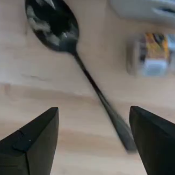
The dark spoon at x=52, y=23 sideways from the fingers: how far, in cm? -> left by 3.8 cm
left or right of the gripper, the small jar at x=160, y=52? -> right
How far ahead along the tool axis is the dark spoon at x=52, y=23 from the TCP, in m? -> 0.083 m
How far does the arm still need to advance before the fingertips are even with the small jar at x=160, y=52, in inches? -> 2.2 in
